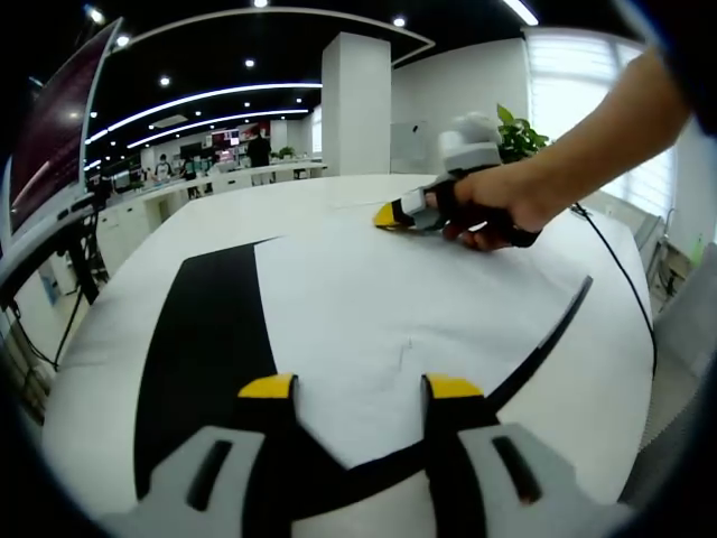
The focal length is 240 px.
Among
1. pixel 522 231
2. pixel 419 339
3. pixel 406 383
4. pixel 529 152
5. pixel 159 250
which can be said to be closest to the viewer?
pixel 406 383

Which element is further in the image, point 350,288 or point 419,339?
point 350,288

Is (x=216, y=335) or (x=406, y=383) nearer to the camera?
(x=406, y=383)

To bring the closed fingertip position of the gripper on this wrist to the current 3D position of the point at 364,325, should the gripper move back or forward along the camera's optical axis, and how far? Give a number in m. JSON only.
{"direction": "forward", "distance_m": 0.044}

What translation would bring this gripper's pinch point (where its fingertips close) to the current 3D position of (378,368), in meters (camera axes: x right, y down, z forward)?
(0.006, -0.001, 0.012)

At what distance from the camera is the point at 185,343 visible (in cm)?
13.6

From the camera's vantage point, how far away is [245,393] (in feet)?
0.257

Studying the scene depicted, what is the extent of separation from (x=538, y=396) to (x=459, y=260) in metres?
0.165

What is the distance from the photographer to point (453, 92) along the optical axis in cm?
235.1

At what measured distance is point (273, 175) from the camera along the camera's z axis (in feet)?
13.999

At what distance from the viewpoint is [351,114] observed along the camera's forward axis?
2394mm

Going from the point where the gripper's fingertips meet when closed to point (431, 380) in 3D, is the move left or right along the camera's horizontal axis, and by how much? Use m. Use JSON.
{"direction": "right", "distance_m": 0.031}

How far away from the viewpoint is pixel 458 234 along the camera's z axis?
0.886ft

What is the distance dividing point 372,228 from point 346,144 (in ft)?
8.690

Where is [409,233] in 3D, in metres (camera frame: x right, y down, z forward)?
(0.065, -0.046, 0.306)

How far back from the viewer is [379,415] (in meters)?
0.100

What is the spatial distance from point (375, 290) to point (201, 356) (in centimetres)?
14.8

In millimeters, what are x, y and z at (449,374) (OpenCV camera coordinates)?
(51, 61, 118)

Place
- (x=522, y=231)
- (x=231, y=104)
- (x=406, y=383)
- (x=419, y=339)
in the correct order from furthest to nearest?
(x=231, y=104), (x=522, y=231), (x=419, y=339), (x=406, y=383)

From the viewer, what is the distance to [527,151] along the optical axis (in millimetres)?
587

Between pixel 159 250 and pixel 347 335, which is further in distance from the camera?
pixel 159 250

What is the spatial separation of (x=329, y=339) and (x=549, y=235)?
0.472m

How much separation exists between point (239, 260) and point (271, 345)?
0.519ft

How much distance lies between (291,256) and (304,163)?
2773mm

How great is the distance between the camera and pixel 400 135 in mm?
3195

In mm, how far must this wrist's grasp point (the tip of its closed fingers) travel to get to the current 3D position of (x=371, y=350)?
26

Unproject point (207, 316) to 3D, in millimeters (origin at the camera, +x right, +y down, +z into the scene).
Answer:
(-130, 41, 167)
